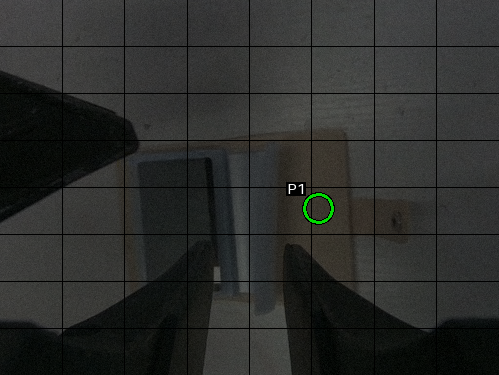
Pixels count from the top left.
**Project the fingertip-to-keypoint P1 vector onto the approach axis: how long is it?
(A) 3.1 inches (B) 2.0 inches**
(A) 3.1 inches

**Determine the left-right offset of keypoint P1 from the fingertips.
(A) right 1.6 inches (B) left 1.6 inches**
(A) right 1.6 inches

